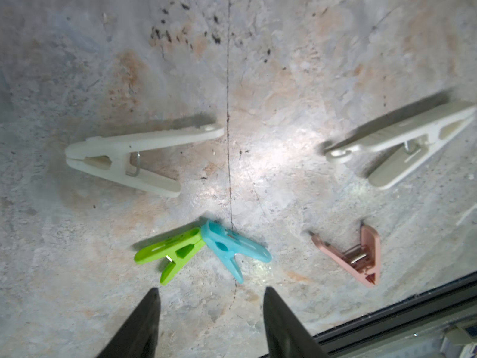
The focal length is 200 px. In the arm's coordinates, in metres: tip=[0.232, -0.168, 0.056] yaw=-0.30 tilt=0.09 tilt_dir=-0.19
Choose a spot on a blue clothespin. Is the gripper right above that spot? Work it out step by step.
Blue clothespin: pixel (228, 244)
Where the gripper would land: (205, 234)
Error right in the picture ≈ 0.015 m
Error up in the picture ≈ -0.009 m
Picture right, in the arm's axes = (cos(yaw), sin(yaw)) = (cos(-0.30), sin(-0.30)) = (0.955, -0.296)
Picture up, in the arm's axes = (-sin(yaw), cos(yaw)) = (0.296, 0.955)
Move = error right · picture right + error up · picture up = 0.015 · (0.955, -0.296) + (-0.009) · (0.296, 0.955) = (0.012, -0.013) m
New position = tip + move = (0.232, -0.168) + (0.012, -0.013) = (0.244, -0.181) m
Distance to move = √(0.012² + (-0.013)²) = 0.018 m
Lined up (within 0.02 m)? 0.018 < 0.02, so yes
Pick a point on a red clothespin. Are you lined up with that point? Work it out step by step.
Red clothespin: pixel (360, 260)
Where the gripper would land: (205, 234)
Error right in the picture ≈ 0.127 m
Error up in the picture ≈ -0.040 m
Picture right, in the arm's axes = (cos(yaw), sin(yaw)) = (cos(-0.30), sin(-0.30)) = (0.955, -0.296)
Picture up, in the arm's axes = (-sin(yaw), cos(yaw)) = (0.296, 0.955)
Move = error right · picture right + error up · picture up = 0.127 · (0.955, -0.296) + (-0.040) · (0.296, 0.955) = (0.109, -0.076) m
New position = tip + move = (0.232, -0.168) + (0.109, -0.076) = (0.341, -0.244) m
Distance to move = √(0.109² + (-0.076)²) = 0.133 m
Lined up (within 0.02 m)? 0.133 ≥ 0.02, so no
